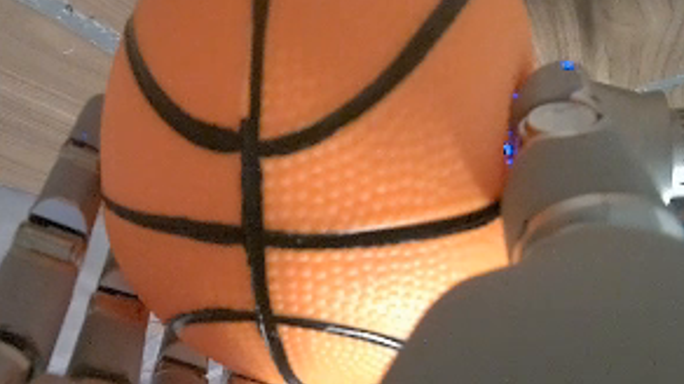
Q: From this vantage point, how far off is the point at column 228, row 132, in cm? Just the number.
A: 10.0
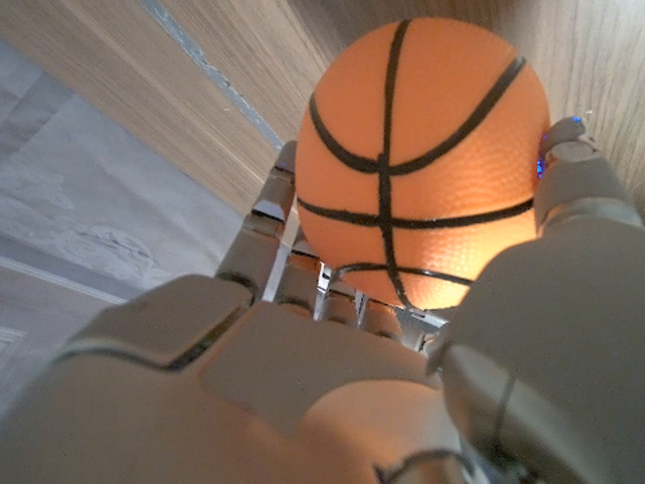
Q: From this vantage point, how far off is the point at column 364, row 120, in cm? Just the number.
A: 10.1
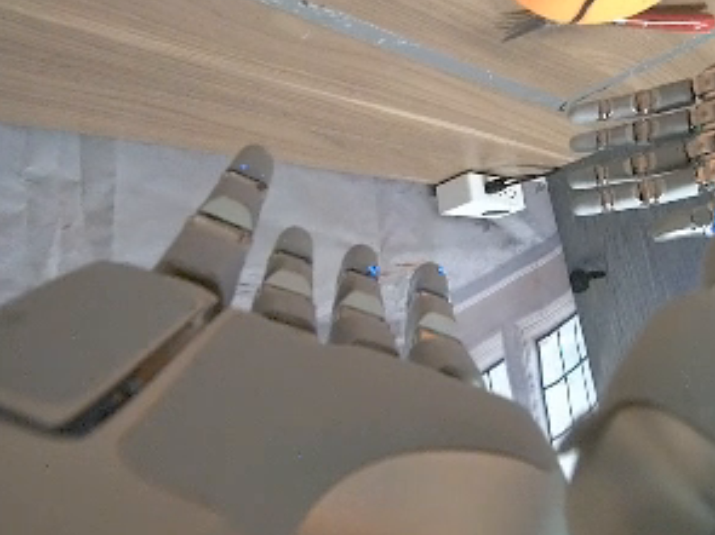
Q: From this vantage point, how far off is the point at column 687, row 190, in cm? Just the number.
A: 36.1
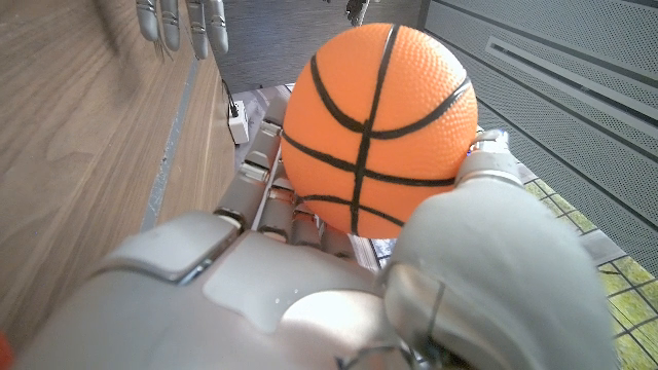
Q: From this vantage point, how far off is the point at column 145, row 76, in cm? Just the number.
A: 29.1
